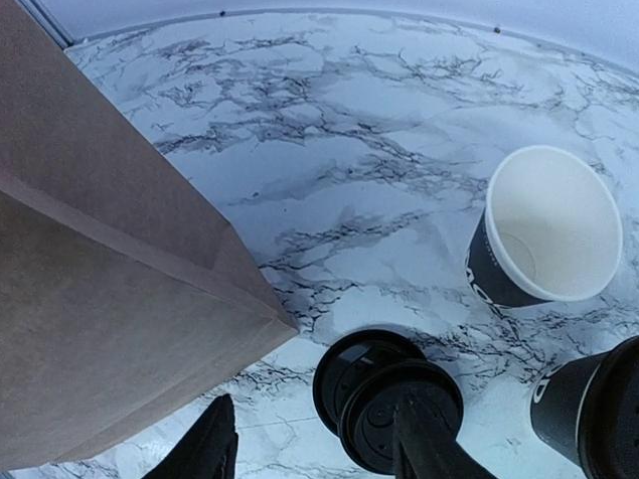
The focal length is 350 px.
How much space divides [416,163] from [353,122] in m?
0.075

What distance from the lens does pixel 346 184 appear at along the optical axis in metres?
0.302

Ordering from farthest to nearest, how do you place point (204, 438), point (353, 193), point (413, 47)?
point (413, 47), point (353, 193), point (204, 438)

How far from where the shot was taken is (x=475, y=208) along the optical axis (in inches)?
10.88

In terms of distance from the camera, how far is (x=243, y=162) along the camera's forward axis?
32.9 cm

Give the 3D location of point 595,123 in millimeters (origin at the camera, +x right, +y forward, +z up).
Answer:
(305, 284, 126)

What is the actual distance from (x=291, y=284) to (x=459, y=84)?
26.8 cm

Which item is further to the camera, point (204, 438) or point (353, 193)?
point (353, 193)

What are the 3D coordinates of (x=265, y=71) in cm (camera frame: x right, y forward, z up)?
(-6.3, 37.1, 19.6)

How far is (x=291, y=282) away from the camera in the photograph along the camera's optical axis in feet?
0.918

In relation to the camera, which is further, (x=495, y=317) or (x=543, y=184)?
(x=495, y=317)

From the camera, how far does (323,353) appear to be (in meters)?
0.256

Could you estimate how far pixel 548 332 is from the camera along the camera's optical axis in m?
0.231

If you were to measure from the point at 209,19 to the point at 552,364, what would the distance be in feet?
1.965

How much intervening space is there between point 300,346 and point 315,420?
59 mm

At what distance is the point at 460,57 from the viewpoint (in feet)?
1.105

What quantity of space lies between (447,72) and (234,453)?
382 mm

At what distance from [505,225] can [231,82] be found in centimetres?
33.1

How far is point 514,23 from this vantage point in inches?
13.71

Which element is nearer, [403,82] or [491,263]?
[491,263]

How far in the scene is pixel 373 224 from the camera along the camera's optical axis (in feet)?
0.936

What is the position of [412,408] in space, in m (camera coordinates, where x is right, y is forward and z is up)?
(0.024, 0.082, -0.044)

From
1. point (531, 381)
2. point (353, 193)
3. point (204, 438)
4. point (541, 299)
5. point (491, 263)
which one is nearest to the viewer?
point (204, 438)
